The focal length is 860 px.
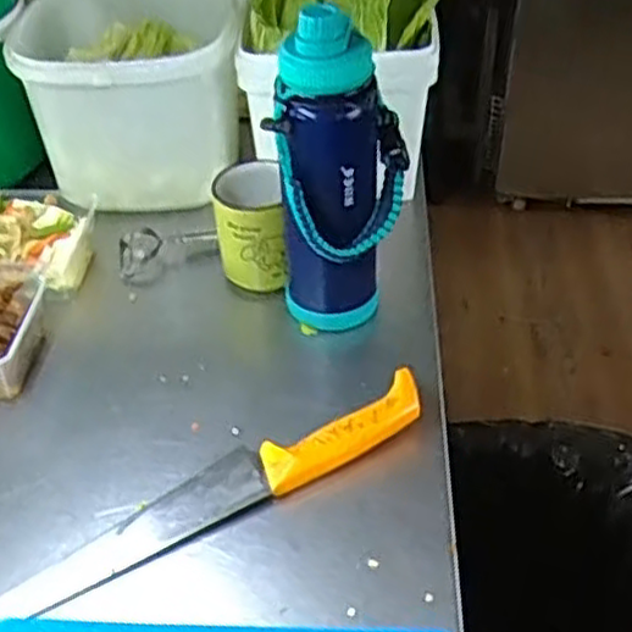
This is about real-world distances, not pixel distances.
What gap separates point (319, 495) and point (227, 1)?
552mm

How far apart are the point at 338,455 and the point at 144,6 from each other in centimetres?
59.4

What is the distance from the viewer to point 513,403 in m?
1.877

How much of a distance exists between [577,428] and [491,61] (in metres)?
1.338

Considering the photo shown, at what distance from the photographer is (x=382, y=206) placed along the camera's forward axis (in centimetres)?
68.3

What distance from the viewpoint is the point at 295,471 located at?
0.620 meters

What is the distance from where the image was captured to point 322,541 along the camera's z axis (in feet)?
1.941

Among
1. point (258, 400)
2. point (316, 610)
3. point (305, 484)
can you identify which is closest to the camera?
point (316, 610)

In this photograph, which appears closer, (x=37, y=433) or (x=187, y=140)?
(x=37, y=433)

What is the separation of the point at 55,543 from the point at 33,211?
34.9cm

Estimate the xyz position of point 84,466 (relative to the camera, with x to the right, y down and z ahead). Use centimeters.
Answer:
(-17.7, 11.5, 65.0)

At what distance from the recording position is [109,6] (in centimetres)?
95.7

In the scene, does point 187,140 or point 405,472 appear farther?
point 187,140

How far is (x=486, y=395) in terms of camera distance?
73.76 inches

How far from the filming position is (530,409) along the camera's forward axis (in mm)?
1879

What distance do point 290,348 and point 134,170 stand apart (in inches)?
10.86

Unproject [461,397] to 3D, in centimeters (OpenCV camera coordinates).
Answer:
(31.8, 17.7, 187.3)

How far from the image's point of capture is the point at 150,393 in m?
0.708

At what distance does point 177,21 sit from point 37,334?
0.414 m

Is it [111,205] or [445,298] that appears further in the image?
[445,298]

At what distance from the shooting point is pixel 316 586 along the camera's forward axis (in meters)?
0.568

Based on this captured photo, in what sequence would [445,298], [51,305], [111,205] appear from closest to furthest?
[51,305]
[111,205]
[445,298]

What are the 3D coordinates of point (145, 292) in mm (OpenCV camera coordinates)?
(-161, -23, 808)
